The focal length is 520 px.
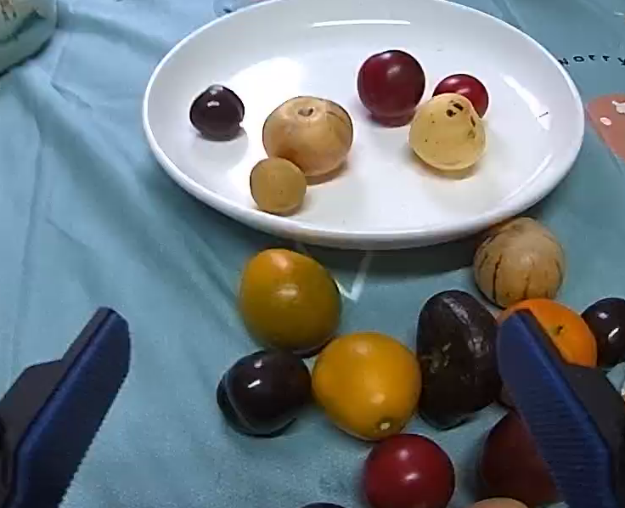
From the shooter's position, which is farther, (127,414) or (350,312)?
(350,312)

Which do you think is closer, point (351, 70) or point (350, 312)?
point (350, 312)

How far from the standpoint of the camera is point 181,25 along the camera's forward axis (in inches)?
15.77

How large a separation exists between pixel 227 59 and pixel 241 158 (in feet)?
0.32

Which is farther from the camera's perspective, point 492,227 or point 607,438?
point 492,227

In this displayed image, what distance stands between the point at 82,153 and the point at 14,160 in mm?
50

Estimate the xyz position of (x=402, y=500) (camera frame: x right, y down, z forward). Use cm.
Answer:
(2.8, 7.8, 15.0)

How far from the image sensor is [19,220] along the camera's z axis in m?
0.25

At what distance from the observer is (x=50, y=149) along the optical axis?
0.956 ft

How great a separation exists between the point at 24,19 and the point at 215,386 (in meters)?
0.34

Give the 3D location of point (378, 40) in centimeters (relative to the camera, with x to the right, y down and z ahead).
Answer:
(4.9, -15.6, 35.9)

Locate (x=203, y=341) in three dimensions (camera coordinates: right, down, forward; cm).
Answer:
(-4.4, 3.7, 21.0)

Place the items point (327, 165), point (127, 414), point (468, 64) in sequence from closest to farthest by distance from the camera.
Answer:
point (127, 414)
point (327, 165)
point (468, 64)

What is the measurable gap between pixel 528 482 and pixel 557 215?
15.5 centimetres

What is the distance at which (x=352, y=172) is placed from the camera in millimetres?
271

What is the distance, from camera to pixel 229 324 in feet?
0.71

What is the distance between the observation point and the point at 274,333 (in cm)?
19.2

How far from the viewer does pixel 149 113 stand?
0.27m

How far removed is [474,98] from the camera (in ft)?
0.91

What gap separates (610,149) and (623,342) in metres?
0.15

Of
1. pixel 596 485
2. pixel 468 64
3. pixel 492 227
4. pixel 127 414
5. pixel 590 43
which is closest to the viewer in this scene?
pixel 596 485

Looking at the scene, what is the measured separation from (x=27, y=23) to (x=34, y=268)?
24.5 centimetres

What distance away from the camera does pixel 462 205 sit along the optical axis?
25.2 cm
